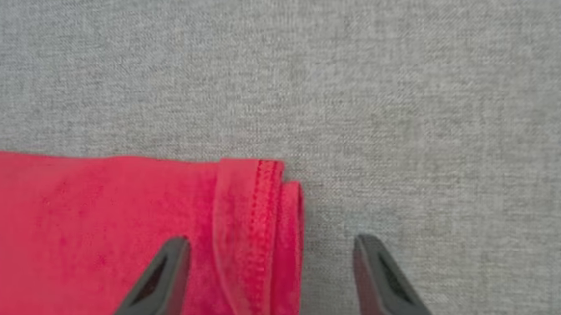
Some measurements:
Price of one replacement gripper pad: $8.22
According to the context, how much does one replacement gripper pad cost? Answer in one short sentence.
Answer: One replacement gripper pad costs $8.22.
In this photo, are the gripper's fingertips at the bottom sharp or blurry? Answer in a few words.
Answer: Somewhat blurry
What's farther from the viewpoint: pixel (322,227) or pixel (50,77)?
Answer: pixel (50,77)
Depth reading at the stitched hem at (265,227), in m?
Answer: 0.121
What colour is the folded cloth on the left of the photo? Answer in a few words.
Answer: Bright red
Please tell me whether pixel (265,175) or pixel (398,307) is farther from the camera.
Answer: pixel (265,175)
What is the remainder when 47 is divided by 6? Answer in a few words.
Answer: Five
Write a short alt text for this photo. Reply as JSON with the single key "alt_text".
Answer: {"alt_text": "Two dark gripper fingertips over a folded red cloth with a stitched edge, lying on a grey woven surface"}
